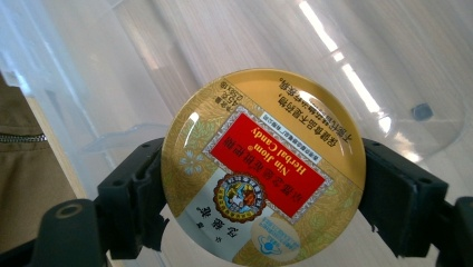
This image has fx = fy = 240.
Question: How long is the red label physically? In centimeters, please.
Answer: 3.2

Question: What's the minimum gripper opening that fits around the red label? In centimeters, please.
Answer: 1.3

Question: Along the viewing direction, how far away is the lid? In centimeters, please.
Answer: 7.4

